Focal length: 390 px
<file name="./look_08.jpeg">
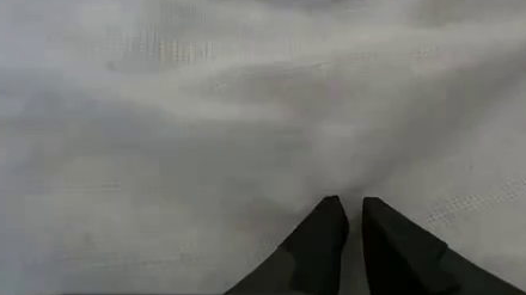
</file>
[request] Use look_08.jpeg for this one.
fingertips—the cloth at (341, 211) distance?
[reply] Around 1.4 cm to the cloth at (341, 211).
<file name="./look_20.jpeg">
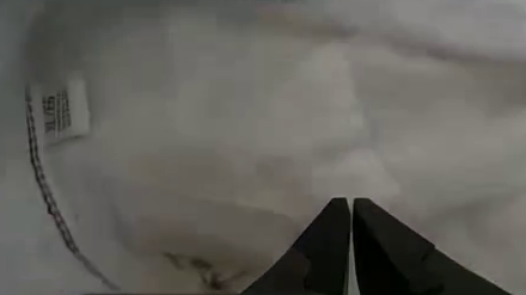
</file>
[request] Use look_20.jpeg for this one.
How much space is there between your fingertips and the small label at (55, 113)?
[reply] Something like 10.7 cm.
